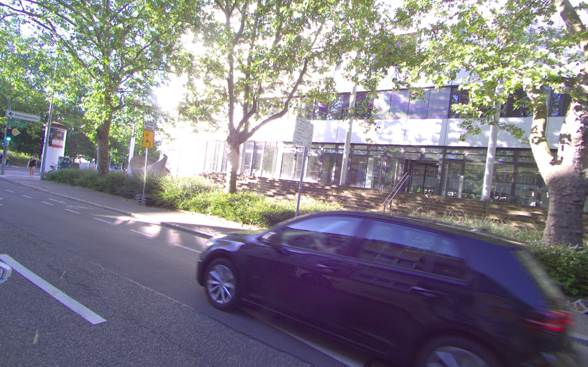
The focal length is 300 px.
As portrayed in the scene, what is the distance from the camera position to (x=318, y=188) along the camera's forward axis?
1832 centimetres

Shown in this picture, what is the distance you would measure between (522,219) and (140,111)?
23.0m

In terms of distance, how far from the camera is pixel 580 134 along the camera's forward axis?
21.5ft

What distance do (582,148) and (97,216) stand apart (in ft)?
43.0

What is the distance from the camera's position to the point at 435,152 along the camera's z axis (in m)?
21.8

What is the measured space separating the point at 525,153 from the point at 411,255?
22392 millimetres

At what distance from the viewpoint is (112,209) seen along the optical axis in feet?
37.4

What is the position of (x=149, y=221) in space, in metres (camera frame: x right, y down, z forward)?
(-4.88, 0.96, 10.09)

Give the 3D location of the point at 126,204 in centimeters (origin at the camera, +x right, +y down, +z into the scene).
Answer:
(-741, 52, 1326)

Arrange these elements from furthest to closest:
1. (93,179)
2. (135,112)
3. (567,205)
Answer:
(135,112), (93,179), (567,205)

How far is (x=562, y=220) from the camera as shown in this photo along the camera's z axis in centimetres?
666

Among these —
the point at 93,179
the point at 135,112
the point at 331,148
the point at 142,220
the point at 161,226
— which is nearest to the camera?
the point at 161,226

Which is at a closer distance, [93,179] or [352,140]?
[93,179]

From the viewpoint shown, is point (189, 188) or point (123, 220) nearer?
point (123, 220)

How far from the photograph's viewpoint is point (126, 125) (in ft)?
61.6

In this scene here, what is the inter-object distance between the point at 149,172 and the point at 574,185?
16.5 meters

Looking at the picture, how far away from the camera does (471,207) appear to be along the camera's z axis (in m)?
14.1

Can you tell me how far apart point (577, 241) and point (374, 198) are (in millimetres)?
9810

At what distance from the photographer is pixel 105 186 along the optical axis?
15504mm

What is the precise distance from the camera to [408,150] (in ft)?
81.7

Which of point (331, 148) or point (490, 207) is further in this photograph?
point (331, 148)

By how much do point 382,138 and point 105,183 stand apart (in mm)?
17124

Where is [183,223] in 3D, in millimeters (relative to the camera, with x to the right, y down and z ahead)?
(-3740, 1005, 10072)
